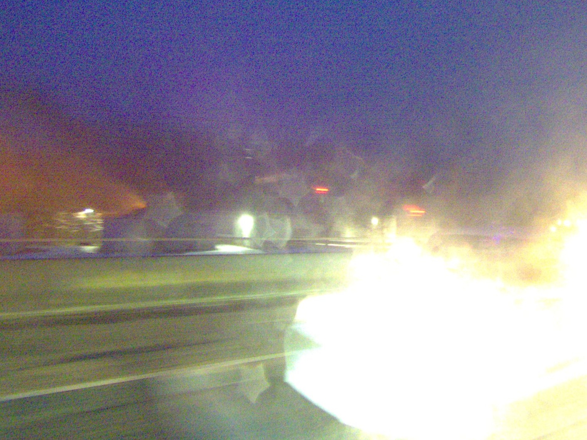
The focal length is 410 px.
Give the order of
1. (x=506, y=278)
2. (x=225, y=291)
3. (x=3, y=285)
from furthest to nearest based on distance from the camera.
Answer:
(x=225, y=291) > (x=3, y=285) > (x=506, y=278)

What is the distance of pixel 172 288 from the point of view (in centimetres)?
748

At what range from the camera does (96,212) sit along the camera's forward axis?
40.7m

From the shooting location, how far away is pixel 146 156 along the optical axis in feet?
142

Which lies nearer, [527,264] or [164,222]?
[527,264]

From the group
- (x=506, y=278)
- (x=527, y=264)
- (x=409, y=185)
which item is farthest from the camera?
(x=409, y=185)

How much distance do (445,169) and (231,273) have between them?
14.3 meters

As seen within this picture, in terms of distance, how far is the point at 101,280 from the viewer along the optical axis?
7.14 meters

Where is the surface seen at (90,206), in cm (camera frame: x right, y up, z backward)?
(-1889, 121, -4032)

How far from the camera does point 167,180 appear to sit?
44.7 meters

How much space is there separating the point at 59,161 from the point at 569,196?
64.5 metres

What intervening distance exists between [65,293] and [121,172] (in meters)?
40.4

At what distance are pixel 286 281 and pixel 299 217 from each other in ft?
190

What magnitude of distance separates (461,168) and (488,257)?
55.1 feet

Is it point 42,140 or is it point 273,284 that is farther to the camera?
point 42,140

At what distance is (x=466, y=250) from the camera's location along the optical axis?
14.2ft

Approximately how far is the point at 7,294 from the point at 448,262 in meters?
6.37

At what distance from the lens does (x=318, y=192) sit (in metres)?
16.4

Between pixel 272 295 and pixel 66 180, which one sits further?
pixel 66 180

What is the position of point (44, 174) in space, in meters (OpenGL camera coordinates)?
(-23.70, 4.21, -41.83)

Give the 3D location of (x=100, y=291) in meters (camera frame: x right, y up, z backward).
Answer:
(-3.13, -1.14, -7.05)

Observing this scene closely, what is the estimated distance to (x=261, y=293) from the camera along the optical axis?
815 cm

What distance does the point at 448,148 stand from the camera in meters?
19.2
